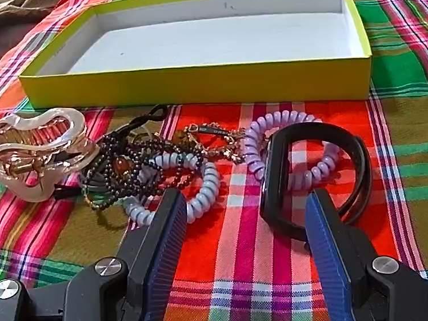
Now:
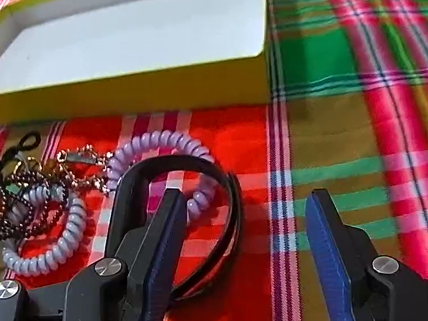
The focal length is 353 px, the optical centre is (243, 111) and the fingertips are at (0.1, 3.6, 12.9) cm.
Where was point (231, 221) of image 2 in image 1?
[361, 173]
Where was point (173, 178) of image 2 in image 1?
[299, 149]
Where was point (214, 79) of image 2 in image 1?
[328, 74]
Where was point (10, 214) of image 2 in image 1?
[138, 175]
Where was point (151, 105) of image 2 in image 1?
[269, 94]
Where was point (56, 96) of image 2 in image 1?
[167, 79]
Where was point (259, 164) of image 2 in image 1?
[368, 140]
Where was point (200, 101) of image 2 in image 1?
[311, 95]
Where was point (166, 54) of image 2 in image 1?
[273, 55]
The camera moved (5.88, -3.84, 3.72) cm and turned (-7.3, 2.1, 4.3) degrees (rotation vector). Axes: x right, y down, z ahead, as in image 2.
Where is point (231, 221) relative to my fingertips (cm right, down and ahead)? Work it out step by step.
Match in image 1: (361, 173)
Lens distortion: small
Without the rotation = (361, 173) rotated by (7.3, -2.1, -4.3) degrees = (348, 119)
Shift in x = 348 - 231 = 117 px
Pixels from centre = 348 - 243 = 105 px
Depth = (focal length * move right - pixels from centre * move ahead) / shift = (353 * 5.88 - 105 * 3.72) / 117 = (2075.64 - 390.6) / 117 = 1685.04 / 117 = 14.4 cm
Right of the camera ~ -0.5 cm
Down from the camera ~ 4.7 cm
From the fingertips = (right, down, depth) - fingertips = (-0.5, 4.7, 14.4) - (0.1, 3.6, 12.9) = (-0.6, 1.1, 1.5) cm
If I closed now, would that point be between the fingertips? maybe
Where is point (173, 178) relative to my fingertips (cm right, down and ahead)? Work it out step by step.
Match in image 1: (299, 149)
Lens distortion: small
Without the rotation = (299, 149) rotated by (7.3, -2.1, -4.3) degrees = (287, 100)
Shift in x = 287 - 173 = 114 px
Pixels from centre = 287 - 243 = 44 px
Depth = (focal length * move right - pixels from centre * move ahead) / shift = (353 * 5.88 - 44 * 3.72) / 114 = (2075.64 - 163.68) / 114 = 1911.96 / 114 = 16.8 cm
Right of the camera = (x - centre x) * depth / focal length = (173 - 243) * 16.8 / 353 = -3.3 cm
Down from the camera = (y - centre y) * depth / focal length = (178 - 111) * 16.8 / 353 = 3.2 cm
From the fingertips = (right, down, depth) - fingertips = (-3.3, 3.2, 16.8) - (0.1, 3.6, 12.9) = (-3.4, -0.4, 3.9) cm
If I closed now, would that point be between the fingertips? no
